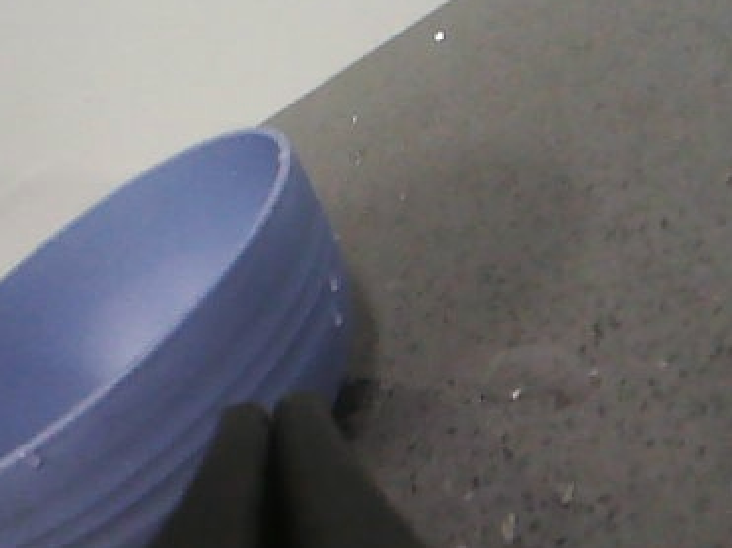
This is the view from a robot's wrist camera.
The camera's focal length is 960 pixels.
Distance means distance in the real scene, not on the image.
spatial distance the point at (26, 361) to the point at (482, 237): 15.7 centimetres
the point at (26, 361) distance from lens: 32.0 centimetres
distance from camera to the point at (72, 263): 32.7 centimetres
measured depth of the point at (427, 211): 35.1 centimetres
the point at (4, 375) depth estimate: 31.5 centimetres
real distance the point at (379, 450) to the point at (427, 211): 11.8 centimetres
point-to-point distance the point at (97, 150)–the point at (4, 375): 28.1 centimetres
